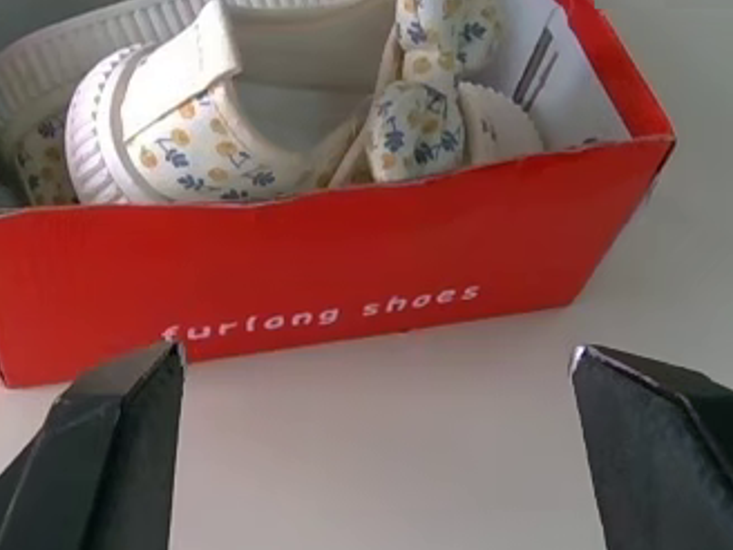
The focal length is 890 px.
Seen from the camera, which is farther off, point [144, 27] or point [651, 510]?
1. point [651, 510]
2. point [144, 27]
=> 2.
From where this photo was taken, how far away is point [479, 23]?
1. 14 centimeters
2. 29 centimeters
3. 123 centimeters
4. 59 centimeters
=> 2.
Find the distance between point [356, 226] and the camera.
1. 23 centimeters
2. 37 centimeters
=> 1.
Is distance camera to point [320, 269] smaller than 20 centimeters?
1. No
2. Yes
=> 1.
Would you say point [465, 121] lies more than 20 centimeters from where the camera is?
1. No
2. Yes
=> 2.
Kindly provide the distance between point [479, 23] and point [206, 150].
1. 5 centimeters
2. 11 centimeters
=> 2.
